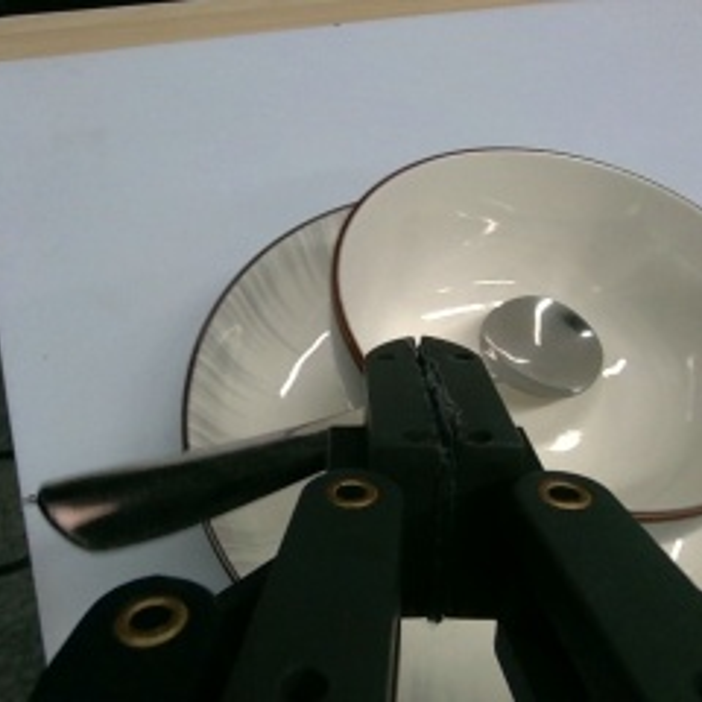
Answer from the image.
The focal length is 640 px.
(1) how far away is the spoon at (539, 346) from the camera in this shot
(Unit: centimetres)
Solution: The spoon at (539, 346) sits about 18.6 centimetres away.
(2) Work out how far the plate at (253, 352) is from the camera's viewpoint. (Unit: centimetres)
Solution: Somewhere near 19.6 centimetres.
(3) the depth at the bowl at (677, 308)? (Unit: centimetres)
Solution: 18.2 centimetres or so.
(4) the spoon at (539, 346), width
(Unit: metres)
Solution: Somewhere near 0.035 metres.
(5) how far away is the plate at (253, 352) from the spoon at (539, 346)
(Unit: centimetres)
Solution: Roughly 8.6 centimetres.
